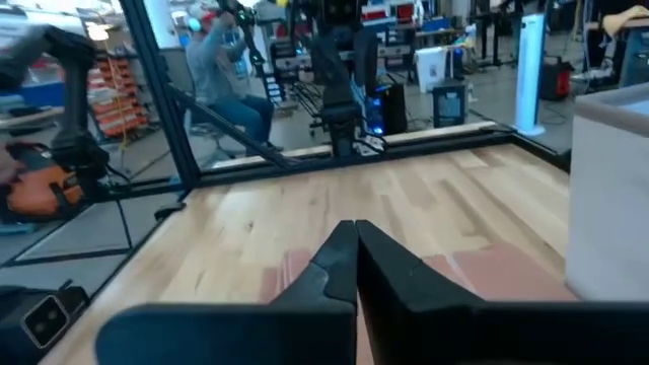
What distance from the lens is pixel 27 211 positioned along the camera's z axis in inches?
98.26

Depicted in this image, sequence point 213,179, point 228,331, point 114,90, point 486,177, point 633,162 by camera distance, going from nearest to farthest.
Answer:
point 228,331 → point 633,162 → point 486,177 → point 213,179 → point 114,90

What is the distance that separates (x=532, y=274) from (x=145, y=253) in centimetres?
51.2

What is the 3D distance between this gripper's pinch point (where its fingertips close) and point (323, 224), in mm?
403

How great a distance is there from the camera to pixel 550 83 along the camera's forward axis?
339.0 cm

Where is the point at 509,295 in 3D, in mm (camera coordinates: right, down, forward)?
(139, 84, 246)

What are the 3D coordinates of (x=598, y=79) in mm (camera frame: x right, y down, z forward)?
(2749, -1049, 3280)

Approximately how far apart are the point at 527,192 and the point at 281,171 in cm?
47.9

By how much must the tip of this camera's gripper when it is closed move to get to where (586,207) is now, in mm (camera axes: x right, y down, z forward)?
(158, -3, 101)

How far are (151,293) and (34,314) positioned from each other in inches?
4.47

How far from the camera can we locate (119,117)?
3.379 m

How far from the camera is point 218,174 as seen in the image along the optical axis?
76.8 centimetres

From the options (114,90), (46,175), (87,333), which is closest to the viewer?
(87,333)

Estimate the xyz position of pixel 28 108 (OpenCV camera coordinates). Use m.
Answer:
(-2.173, -0.549, 2.390)

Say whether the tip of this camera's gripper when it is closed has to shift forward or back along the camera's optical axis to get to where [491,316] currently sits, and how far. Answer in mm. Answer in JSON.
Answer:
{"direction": "back", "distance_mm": 74}

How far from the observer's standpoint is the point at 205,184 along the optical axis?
0.757m

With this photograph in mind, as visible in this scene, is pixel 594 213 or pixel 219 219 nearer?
pixel 594 213

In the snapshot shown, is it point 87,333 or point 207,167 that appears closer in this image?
point 87,333

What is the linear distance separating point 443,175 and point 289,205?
11.36 inches

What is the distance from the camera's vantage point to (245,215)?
0.584 m

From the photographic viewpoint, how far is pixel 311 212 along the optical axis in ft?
1.815

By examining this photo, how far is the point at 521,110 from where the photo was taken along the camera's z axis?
2957 millimetres

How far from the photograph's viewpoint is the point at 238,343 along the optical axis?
3.5 centimetres

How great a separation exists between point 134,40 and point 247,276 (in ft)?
1.794

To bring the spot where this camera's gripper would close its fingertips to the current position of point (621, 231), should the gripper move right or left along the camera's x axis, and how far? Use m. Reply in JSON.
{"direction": "right", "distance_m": 0.157}

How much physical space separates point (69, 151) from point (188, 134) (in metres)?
0.237

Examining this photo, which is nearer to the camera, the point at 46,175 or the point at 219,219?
the point at 219,219
